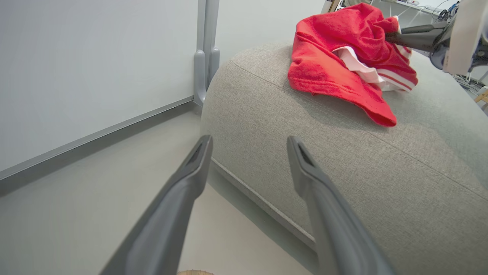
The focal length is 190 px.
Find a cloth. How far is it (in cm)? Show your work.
Position in the image: (353, 28)
Opposite edges: (295, 31), (417, 82)
Size in pixels = sqrt((417 - 295)**2 + (82 - 31)**2) = 132 px
Physical size ~ 20.1 cm
Distance from the camera = focal length * physical size / size in pixels = 190 * 20.1 / 132 = 28.9 cm
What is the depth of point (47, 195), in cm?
38.6
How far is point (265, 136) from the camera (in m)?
0.30
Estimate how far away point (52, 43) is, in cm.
30.6
